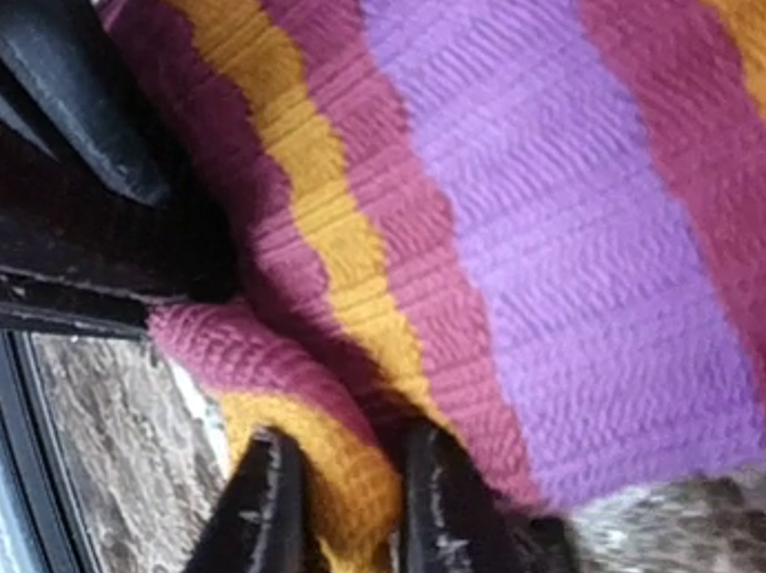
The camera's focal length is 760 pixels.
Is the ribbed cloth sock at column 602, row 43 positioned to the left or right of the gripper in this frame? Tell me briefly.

Right, no doubt.

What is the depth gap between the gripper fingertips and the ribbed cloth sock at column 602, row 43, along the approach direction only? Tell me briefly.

10 millimeters from the fingertips.

